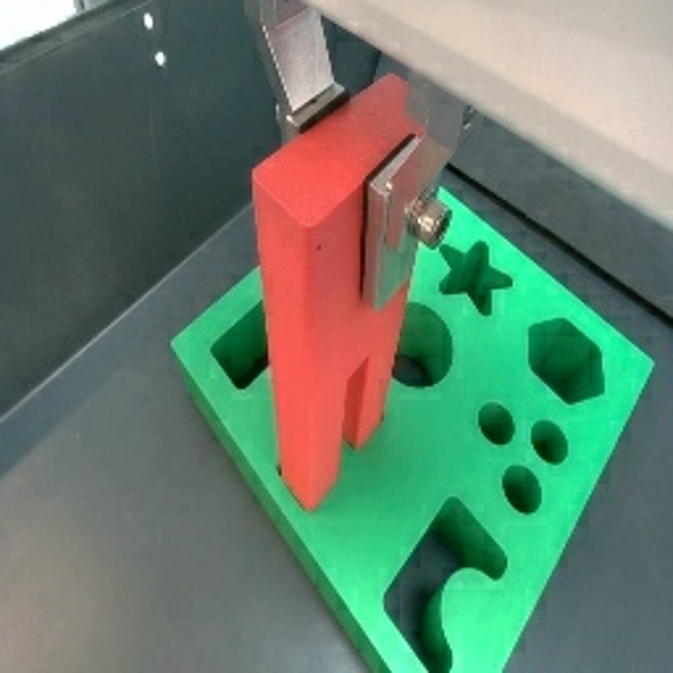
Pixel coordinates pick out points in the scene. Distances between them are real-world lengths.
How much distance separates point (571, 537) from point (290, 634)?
186mm

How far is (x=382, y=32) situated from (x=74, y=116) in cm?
25.8

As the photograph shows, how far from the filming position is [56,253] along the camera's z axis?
28.0 centimetres

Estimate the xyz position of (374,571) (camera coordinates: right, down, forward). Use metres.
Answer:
(0.023, 0.089, 0.206)

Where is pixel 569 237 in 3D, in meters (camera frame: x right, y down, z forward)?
(0.223, -0.069, 0.378)

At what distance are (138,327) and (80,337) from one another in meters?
0.041

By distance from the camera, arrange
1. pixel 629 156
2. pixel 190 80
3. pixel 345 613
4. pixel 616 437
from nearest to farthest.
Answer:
pixel 629 156
pixel 345 613
pixel 616 437
pixel 190 80

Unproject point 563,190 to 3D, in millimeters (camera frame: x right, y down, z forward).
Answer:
(217, -101, 376)

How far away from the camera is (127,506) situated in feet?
0.865

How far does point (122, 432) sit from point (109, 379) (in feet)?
0.122

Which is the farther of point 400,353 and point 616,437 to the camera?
point 400,353

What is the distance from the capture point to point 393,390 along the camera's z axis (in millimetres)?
253

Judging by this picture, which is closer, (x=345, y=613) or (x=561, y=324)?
(x=345, y=613)

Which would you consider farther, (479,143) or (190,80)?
(479,143)

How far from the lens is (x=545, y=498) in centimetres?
22.6

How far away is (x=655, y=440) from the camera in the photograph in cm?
30.0

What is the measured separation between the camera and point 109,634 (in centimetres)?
23.1

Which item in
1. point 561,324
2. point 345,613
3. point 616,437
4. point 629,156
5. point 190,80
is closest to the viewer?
point 629,156

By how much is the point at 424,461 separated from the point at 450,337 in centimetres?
7.2

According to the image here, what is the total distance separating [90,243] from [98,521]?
5.77 inches

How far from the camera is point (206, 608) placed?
23.9cm

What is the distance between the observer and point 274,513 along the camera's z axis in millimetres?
236

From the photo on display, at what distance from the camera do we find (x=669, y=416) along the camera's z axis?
1.013ft
